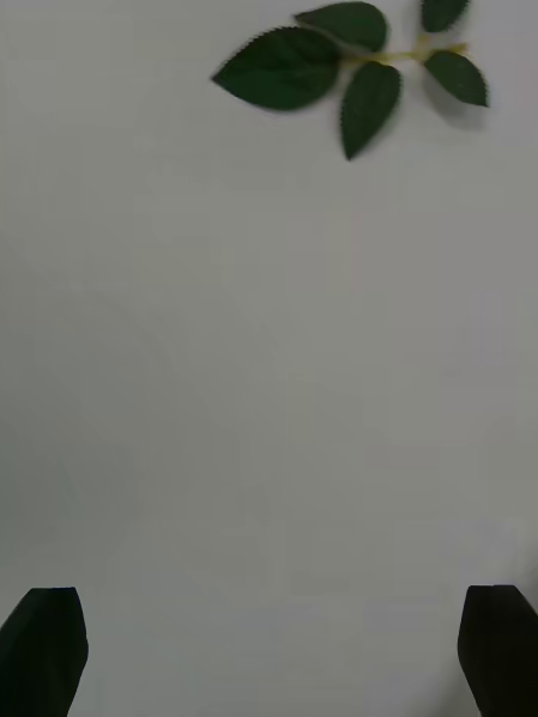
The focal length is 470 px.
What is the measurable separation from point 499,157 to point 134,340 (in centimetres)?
24.1

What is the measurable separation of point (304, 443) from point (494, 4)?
286 mm

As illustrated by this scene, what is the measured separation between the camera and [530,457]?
0.271 metres

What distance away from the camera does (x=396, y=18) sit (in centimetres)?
28.6

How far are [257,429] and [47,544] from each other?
0.463 ft

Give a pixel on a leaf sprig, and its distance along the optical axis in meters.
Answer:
[370,101], 0.277 meters

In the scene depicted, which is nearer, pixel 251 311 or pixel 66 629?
pixel 66 629

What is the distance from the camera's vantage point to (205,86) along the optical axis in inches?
11.26

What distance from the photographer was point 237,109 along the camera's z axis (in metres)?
0.285

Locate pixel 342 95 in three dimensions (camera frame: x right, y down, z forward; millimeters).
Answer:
(44, -158, 284)

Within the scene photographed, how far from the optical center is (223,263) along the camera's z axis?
11.01 inches

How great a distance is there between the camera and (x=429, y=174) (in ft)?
0.922

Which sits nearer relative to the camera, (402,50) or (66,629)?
(66,629)

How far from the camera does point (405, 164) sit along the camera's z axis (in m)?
0.282

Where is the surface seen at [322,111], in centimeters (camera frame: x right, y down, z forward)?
(3.2, -14.8, 28.4)

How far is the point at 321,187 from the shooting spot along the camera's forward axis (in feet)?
0.924

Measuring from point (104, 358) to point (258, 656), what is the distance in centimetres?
19.5
